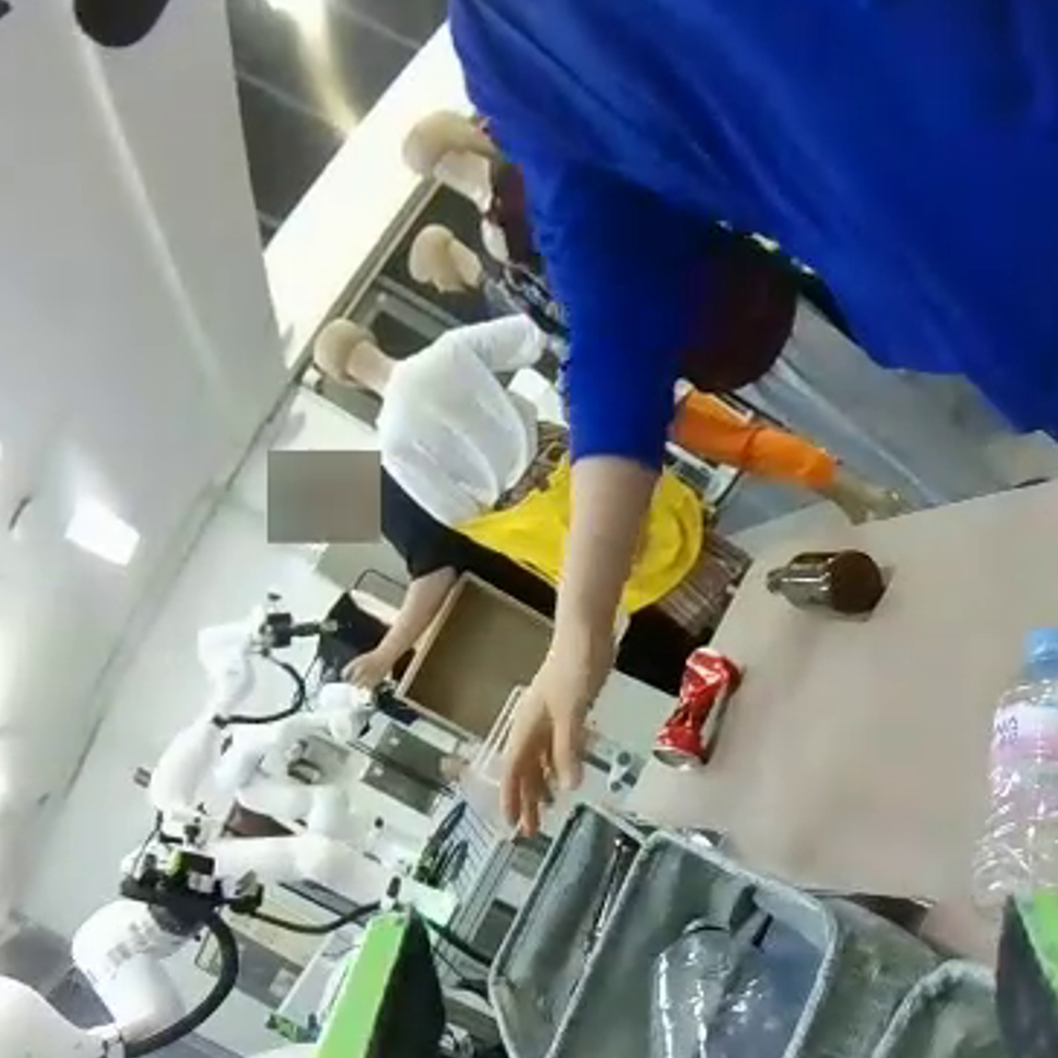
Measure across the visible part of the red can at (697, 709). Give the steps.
True span ~ 12.1 cm
Opposite edges: (675, 766), (719, 655)
Span in the image = sqrt((719 - 675)**2 + (766 - 655)**2) = 119 px
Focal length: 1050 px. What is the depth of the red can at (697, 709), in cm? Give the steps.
Distance = focal length * true span / span in the image = 1050 * 12.1 / 119 = 106.8 cm
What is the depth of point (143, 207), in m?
2.851
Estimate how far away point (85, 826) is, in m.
4.955
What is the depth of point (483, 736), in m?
2.580
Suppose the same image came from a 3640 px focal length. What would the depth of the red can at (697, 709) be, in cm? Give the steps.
Distance = focal length * true span / span in the image = 3640 * 12.1 / 119 = 370.1 cm
